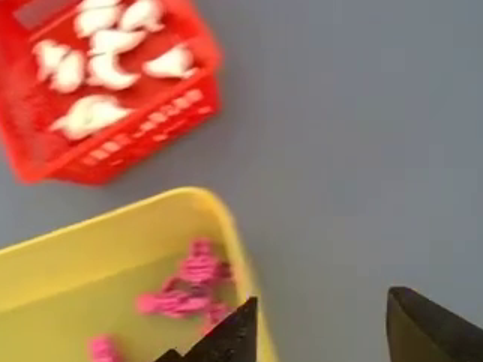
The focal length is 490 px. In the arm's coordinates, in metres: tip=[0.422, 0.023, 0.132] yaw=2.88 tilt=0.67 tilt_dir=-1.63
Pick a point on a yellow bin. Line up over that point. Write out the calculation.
Yellow bin: pixel (53, 329)
Going straight down, the gripper lands at: (332, 350)
Error right in the picture ~ -0.152 m
Error up in the picture ~ 0.013 m
Picture right, in the arm's axes = (cos(yaw), sin(yaw)) = (cos(2.88), sin(2.88)) = (-0.966, 0.259)
Picture up, in the arm's axes = (-sin(yaw), cos(yaw)) = (-0.259, -0.966)
Move = error right * picture right + error up * picture up = -0.152 * (-0.966, 0.259) + 0.013 * (-0.259, -0.966) = (0.143, -0.052) m
Goal = tip + move = (0.422, 0.023) + (0.143, -0.052) = (0.565, -0.029) m
Distance to move = sqrt(0.143**2 + (-0.052)**2) = 0.152 m
Lined up already (within 0.02 m)? 0.152 >= 0.02, so no
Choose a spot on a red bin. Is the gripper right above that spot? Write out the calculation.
Red bin: pixel (83, 63)
Going straight down, the gripper lands at: (332, 350)
Error right in the picture ~ -0.145 m
Error up in the picture ~ 0.173 m
Picture right, in the arm's axes = (cos(yaw), sin(yaw)) = (cos(2.88), sin(2.88)) = (-0.966, 0.259)
Picture up, in the arm's axes = (-sin(yaw), cos(yaw)) = (-0.259, -0.966)
Move = error right * picture right + error up * picture up = -0.145 * (-0.966, 0.259) + 0.173 * (-0.259, -0.966) = (0.095, -0.205) m
Goal = tip + move = (0.422, 0.023) + (0.095, -0.205) = (0.517, -0.182) m
Distance to move = sqrt(0.095**2 + (-0.205)**2) = 0.226 m
Lined up (within 0.02 m)? 0.226 >= 0.02, so no
